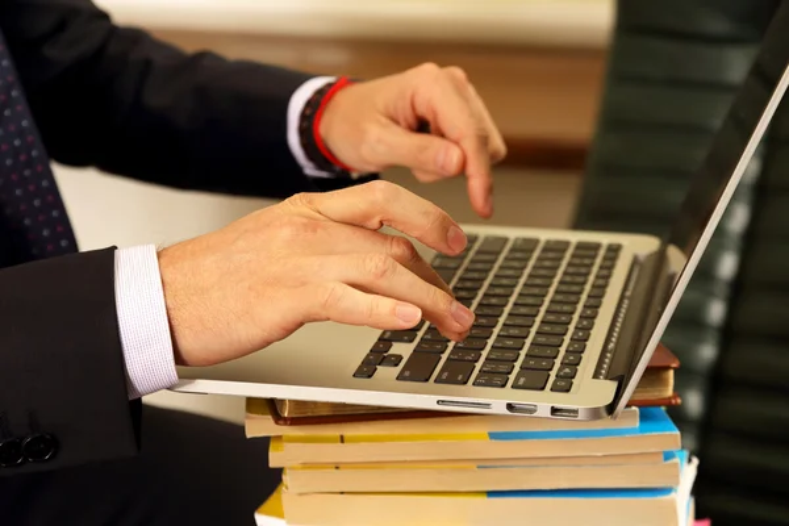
Given the shirt cuff @ (143, 322) and the red wristband, return the one closer to the camera.
1) the shirt cuff 2) the red wristband
Answer:
1
The laptop keyboard and the spot at (743, 29): which is further from the camera?
1) the laptop keyboard 2) the spot at (743, 29)
Answer:
2
Would the spot at (203, 170) be more than 90 inches from the camera in this shot?
1) Yes 2) No
Answer:
2
